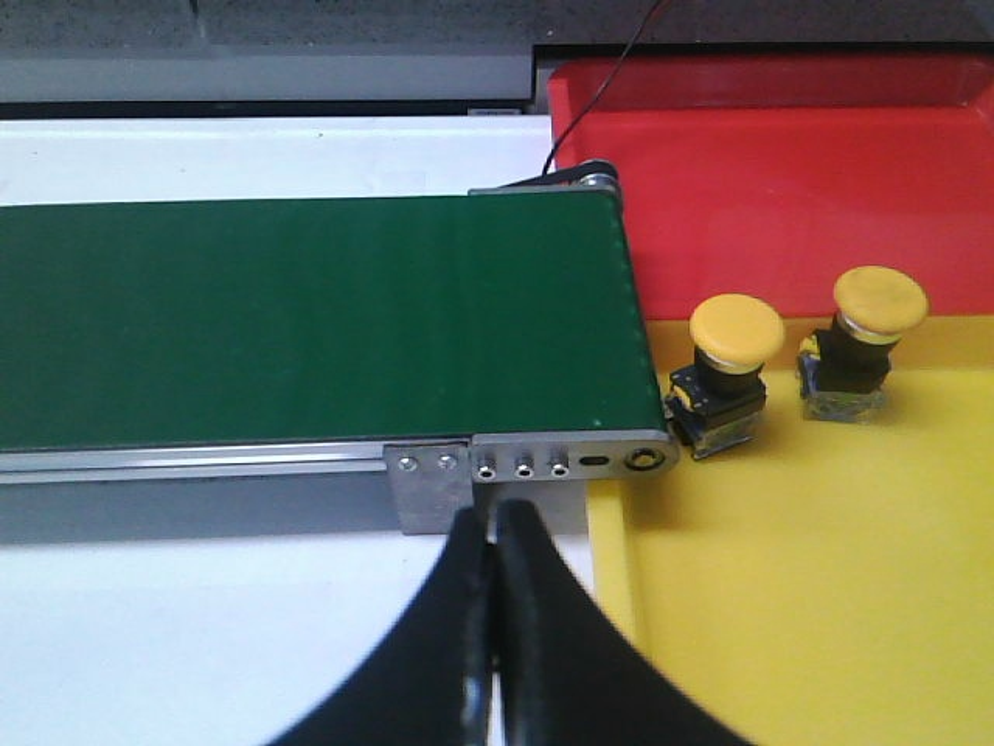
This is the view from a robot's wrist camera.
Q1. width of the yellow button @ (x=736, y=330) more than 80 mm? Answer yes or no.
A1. no

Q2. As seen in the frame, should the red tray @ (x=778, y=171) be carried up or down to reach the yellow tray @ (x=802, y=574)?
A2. down

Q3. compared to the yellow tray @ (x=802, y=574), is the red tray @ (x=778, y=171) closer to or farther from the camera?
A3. farther

